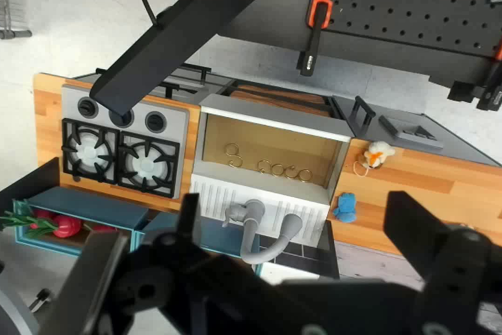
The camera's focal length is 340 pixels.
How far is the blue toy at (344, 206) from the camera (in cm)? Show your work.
Physical size: about 6.7 cm
Endpoints: (344, 193), (344, 222)
Apparent size = 222 - 193 = 29 px
Distance from the camera = focal length * physical size / apparent size = 340 * 6.7 / 29 = 78.6 cm
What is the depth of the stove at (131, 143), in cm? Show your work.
Physical size: about 29.0 cm
Endpoints: (63, 130), (184, 154)
Apparent size = sqrt((184 - 63)^2 + (154 - 130)^2) = 123 px
Distance from the camera = focal length * physical size / apparent size = 340 * 29.0 / 123 = 80.2 cm
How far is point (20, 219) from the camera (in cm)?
72.6
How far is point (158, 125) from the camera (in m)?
0.761
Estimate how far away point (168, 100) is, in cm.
75.4
